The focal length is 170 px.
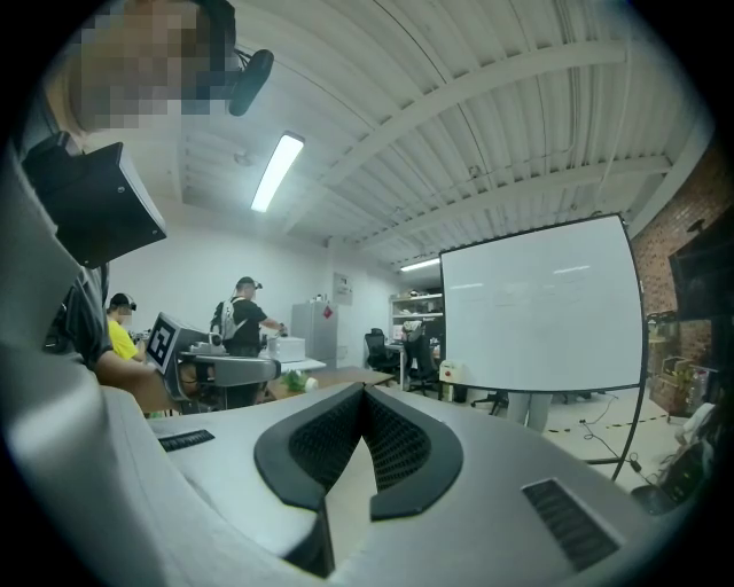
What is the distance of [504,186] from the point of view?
2.040m

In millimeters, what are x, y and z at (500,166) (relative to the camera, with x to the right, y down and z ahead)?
(1903, -1734, 1721)

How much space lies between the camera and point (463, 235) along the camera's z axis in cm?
373.0

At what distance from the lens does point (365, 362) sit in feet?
13.830

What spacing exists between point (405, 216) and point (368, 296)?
2.316m

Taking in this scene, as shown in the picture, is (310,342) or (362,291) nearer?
(310,342)

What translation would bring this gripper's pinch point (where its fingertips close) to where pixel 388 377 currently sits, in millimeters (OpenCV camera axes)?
(264, 835, 1568)

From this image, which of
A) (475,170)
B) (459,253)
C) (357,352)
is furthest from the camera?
(357,352)

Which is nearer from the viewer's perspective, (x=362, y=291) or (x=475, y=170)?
(x=475, y=170)

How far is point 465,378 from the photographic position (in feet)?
3.453

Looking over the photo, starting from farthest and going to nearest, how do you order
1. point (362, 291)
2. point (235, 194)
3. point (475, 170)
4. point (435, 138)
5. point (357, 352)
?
point (362, 291), point (357, 352), point (235, 194), point (475, 170), point (435, 138)

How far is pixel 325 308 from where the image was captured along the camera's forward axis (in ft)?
9.955

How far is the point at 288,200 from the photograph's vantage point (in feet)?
9.054

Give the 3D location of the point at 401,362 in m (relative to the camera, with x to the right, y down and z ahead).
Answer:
(0.825, 1.520, 3.508)

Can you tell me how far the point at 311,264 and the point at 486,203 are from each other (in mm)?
3568

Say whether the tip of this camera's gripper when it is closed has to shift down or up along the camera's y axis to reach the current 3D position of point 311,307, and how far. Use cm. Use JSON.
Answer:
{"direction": "down", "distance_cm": 22.0}

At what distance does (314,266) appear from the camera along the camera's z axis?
12.465 ft

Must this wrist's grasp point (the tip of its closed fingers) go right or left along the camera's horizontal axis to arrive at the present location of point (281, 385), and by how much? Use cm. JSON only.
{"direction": "left", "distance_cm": 69.7}

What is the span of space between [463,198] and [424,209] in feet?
2.346

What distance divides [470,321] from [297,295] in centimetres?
310.4

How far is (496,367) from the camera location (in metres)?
0.925

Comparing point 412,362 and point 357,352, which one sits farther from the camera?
point 357,352

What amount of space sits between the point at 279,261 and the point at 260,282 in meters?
0.564

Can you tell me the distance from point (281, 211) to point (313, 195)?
39.33 inches

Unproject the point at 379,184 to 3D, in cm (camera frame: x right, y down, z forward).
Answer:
(23.9, -164.0, 239.1)

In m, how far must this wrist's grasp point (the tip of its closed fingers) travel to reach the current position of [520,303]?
1.278

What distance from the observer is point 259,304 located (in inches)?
112.37
